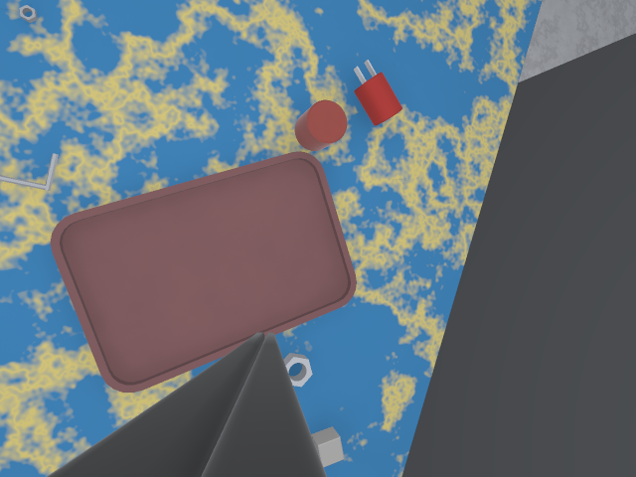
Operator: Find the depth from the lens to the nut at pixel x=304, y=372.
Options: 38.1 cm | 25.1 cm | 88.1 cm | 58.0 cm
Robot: 38.1 cm
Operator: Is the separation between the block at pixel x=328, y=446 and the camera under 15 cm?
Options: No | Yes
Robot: No
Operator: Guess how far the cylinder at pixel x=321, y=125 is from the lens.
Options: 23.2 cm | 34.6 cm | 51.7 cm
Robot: 34.6 cm
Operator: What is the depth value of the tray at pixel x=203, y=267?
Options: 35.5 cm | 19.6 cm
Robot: 35.5 cm
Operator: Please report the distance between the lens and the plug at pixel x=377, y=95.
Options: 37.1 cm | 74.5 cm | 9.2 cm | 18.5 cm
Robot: 37.1 cm
